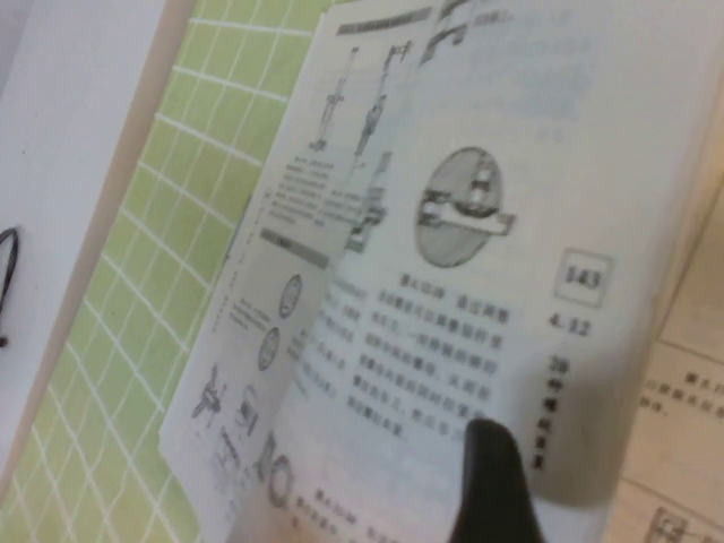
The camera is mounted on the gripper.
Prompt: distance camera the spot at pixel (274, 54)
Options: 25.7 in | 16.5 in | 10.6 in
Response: 16.5 in

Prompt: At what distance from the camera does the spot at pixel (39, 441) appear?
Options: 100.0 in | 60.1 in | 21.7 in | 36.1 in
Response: 21.7 in

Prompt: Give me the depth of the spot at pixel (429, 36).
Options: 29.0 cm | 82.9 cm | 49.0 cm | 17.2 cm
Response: 29.0 cm

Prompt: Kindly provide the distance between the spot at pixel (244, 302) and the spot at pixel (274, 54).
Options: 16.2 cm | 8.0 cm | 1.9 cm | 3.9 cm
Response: 16.2 cm

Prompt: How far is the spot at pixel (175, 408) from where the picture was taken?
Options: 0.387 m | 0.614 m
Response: 0.387 m

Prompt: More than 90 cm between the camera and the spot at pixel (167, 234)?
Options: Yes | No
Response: No

